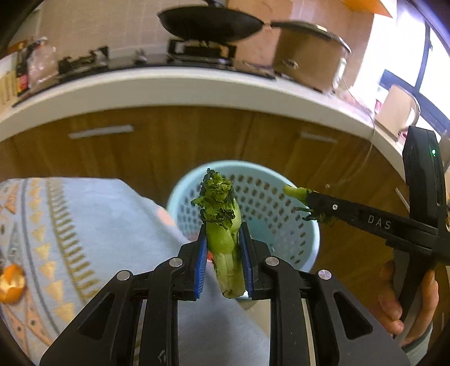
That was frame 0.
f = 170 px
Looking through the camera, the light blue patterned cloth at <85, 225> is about 14.8 cm away.
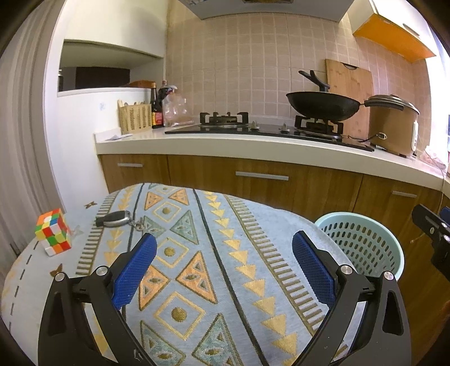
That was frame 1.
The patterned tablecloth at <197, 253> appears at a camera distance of 22.9 cm.
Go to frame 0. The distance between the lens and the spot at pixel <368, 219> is 8.9 cm.
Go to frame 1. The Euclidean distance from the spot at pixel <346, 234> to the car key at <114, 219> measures 58.6 cm.
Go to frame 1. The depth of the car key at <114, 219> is 26.3 cm.
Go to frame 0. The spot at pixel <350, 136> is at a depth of 41.3 cm.
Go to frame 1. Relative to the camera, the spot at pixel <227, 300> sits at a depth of 16.3 cm.
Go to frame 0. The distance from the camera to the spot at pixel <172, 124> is 29.4 cm.
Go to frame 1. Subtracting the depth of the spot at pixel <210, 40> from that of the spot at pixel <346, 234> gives -38.0 cm.
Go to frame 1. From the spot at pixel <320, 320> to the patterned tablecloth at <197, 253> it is 18.6 cm.
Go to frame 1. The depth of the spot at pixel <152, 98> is 81.9 cm.
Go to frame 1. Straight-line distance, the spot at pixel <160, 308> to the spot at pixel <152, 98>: 97.9 cm.
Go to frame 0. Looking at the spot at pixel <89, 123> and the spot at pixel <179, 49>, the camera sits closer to the spot at pixel <89, 123>.
